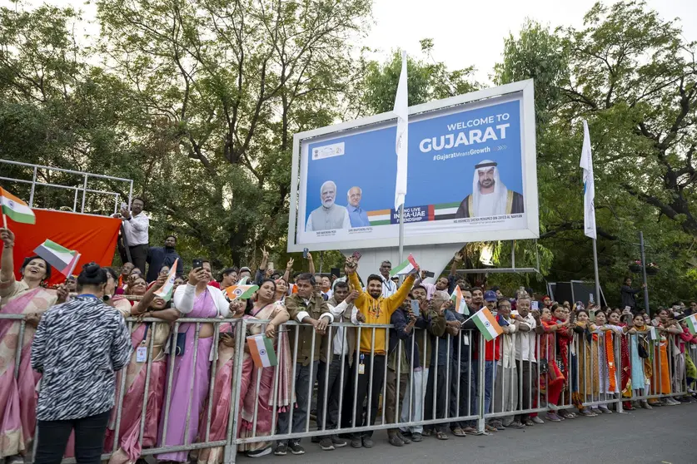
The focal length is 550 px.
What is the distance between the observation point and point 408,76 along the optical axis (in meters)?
18.8

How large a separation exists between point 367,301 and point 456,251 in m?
6.95

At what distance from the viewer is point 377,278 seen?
638 cm

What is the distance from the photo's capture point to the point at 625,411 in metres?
9.67

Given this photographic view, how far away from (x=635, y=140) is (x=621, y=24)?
275 inches

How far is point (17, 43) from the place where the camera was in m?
18.1

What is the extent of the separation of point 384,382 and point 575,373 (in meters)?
4.11

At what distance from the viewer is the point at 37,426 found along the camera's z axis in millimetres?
3334

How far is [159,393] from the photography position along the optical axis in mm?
4734

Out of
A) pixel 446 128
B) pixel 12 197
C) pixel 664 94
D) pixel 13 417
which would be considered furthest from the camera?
pixel 664 94

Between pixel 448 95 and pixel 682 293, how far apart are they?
42.0 feet

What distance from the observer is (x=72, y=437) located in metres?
4.28

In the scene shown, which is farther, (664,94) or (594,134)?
(664,94)

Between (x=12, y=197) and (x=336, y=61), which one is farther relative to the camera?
(x=336, y=61)

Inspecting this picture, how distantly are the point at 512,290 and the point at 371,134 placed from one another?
10.1 m

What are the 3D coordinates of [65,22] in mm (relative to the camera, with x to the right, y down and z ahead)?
(-9420, -6996, 18203)

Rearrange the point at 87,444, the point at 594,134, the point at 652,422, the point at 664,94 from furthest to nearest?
the point at 664,94 → the point at 594,134 → the point at 652,422 → the point at 87,444

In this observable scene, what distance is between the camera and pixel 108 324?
3.52 metres

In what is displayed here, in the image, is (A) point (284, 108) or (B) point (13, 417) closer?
(B) point (13, 417)

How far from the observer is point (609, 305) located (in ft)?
73.9

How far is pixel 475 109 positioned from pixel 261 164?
38.8 feet

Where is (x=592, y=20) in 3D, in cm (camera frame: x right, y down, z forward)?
(1137, -987, 2548)

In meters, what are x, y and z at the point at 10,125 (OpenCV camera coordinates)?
(-9.79, -3.07, 15.84)
